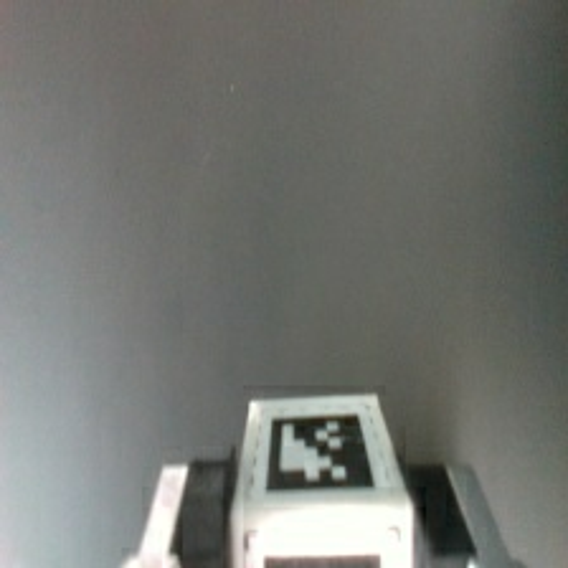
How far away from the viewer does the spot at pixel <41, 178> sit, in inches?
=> approximately 6.7 inches
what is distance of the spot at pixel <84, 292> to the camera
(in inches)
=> approximately 7.0 inches
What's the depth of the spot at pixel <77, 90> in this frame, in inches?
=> approximately 6.6 inches
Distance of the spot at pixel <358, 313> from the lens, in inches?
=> approximately 7.3 inches
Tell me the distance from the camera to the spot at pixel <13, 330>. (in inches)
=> approximately 7.0 inches
